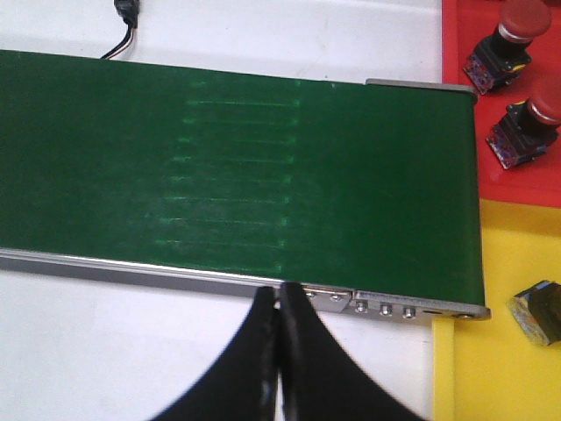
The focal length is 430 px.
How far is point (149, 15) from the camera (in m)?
0.427
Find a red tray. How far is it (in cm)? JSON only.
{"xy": [532, 183], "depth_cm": 34.9}
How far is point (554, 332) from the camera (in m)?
0.283
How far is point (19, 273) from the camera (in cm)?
33.1
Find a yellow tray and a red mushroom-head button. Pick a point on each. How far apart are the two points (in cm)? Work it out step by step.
Yellow tray: pixel (493, 376), depth ≈ 29.6 cm
Red mushroom-head button: pixel (527, 17), depth ≈ 31.9 cm
Gap in the image plane ≈ 25.6 cm
Depth gap = 31.9 − 29.6 = 2.3 cm
Distance = √(gap in the image plane² + depth gap²) = √(25.6² + 2.3²) = 25.7 cm
